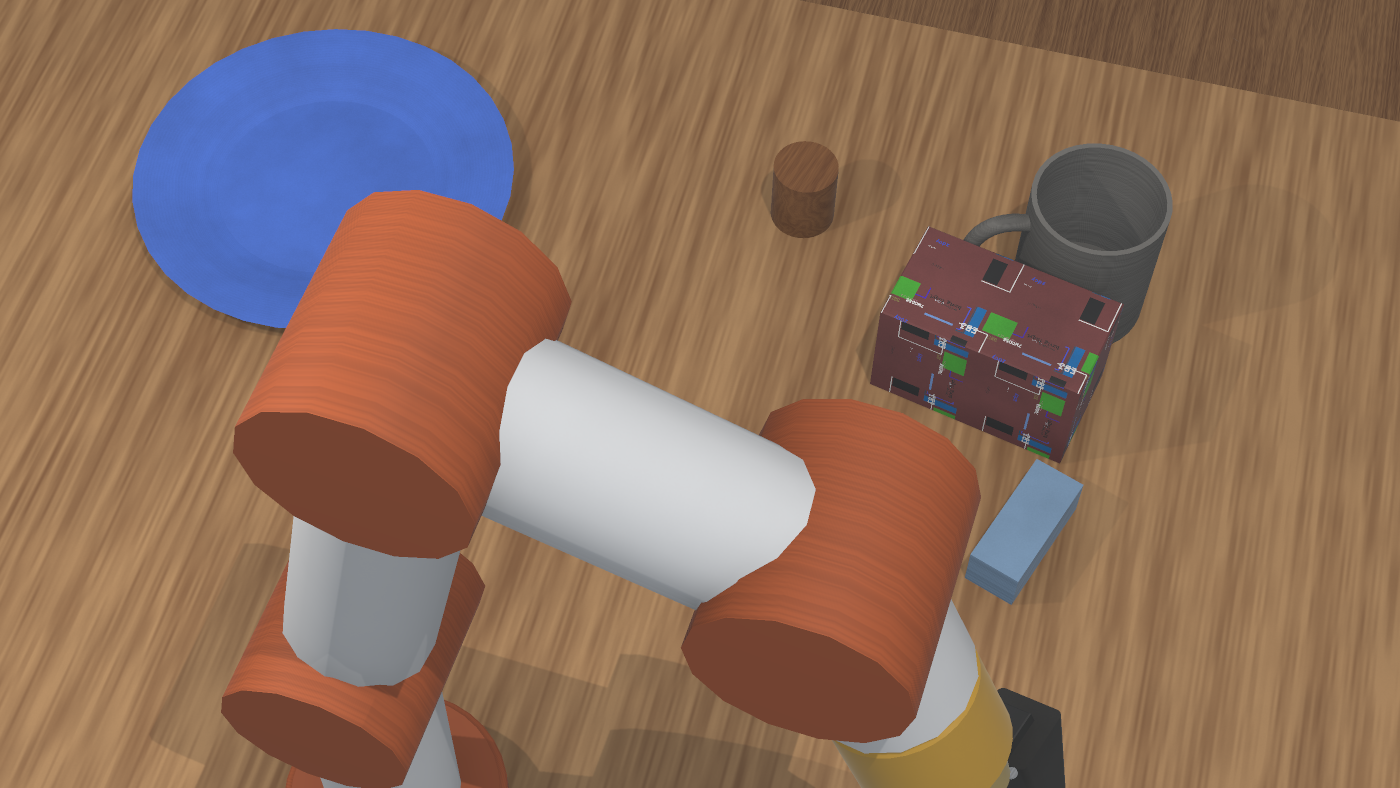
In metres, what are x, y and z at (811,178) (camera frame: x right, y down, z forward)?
(0.065, -0.126, 1.276)

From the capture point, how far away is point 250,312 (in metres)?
1.26

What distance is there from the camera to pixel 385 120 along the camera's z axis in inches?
53.06

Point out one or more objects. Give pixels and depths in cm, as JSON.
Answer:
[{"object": "block", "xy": [1023, 531], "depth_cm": 117.2}, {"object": "box", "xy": [993, 343], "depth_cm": 118.0}]

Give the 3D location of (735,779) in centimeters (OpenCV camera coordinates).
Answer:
(1.8, 19.8, 112.3)

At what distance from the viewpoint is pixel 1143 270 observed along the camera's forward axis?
121.6 centimetres

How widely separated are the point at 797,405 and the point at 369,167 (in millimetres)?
614

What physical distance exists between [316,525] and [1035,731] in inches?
12.61

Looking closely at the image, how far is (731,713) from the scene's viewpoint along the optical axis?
114.3 centimetres

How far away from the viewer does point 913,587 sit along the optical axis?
74.3 cm

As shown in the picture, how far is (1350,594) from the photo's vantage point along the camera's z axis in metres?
1.19

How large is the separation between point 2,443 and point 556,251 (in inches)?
13.17

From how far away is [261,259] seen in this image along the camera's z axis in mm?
1290

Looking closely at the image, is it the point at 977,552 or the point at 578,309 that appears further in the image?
the point at 578,309

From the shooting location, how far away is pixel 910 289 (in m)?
1.20

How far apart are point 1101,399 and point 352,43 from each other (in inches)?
20.20
